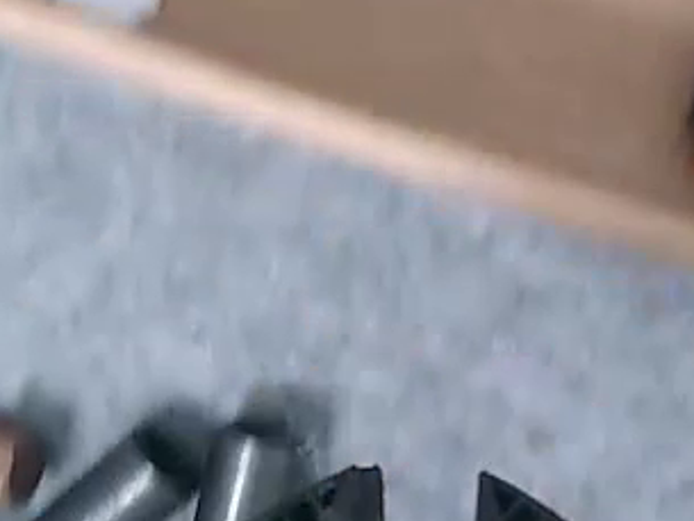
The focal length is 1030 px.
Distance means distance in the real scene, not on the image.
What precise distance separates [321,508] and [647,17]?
0.387 feet

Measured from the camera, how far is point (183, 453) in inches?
8.20

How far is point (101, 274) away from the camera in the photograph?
8.12 inches

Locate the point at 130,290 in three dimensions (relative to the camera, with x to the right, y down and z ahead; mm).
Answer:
(-42, 6, 206)

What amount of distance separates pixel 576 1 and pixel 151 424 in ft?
0.380

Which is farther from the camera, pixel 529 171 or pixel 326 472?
pixel 326 472

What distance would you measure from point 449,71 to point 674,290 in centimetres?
6.0

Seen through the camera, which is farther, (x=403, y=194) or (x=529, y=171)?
(x=403, y=194)

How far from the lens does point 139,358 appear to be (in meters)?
0.207

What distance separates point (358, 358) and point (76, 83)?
0.074 metres

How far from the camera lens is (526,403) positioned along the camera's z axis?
19.9cm

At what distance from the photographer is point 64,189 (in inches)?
8.09

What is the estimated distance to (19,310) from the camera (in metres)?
0.209

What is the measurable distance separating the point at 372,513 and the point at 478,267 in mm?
86

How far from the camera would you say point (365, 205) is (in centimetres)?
19.9

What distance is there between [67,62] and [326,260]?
61 millimetres

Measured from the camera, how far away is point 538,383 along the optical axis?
0.651 ft

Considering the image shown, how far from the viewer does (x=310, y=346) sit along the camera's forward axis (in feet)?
0.666

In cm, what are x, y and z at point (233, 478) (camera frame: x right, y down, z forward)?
(-2.1, 4.1, 19.5)

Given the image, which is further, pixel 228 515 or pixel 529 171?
pixel 228 515

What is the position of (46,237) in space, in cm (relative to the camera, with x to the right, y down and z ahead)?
(-5.8, -0.4, 20.7)
